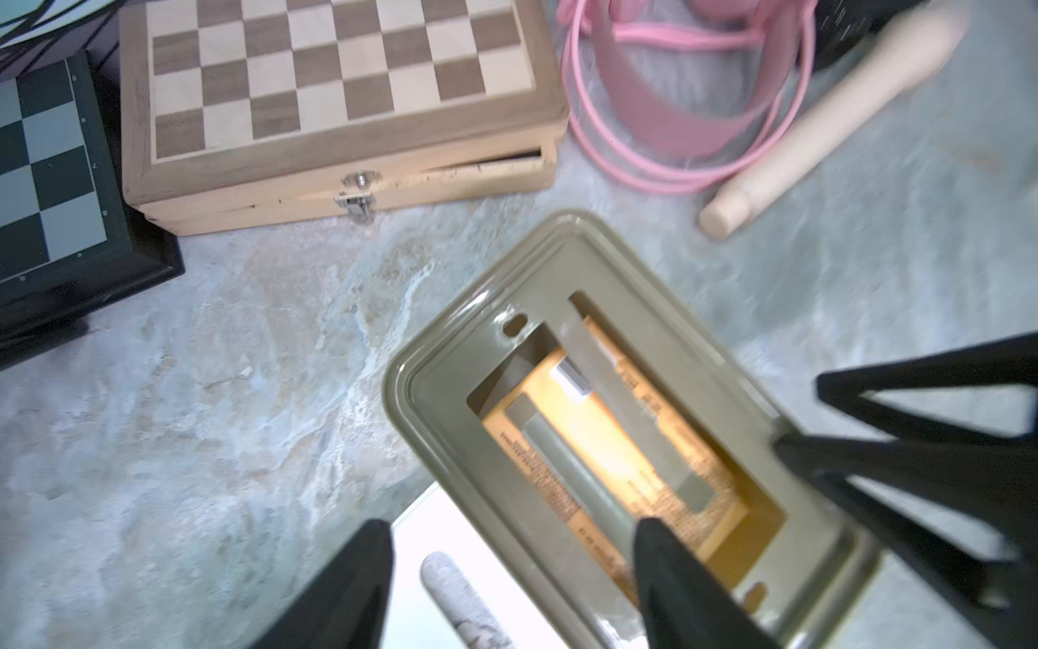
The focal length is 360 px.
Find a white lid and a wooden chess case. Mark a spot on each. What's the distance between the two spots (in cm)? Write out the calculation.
White lid: pixel (409, 528), depth ~ 23.5 cm
Wooden chess case: pixel (336, 85), depth ~ 23.9 cm
Gap across the image ~ 27.5 cm
Depth gap = 23.9 - 23.5 = 0.4 cm
Total distance = sqrt(gap across the image**2 + depth gap**2) = sqrt(27.5**2 + 0.4**2) = 27.5 cm
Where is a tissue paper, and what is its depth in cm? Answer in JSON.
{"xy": [596, 439], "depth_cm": 16.2}
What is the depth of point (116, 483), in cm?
24.1
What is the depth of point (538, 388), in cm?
16.5
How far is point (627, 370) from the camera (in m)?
0.172
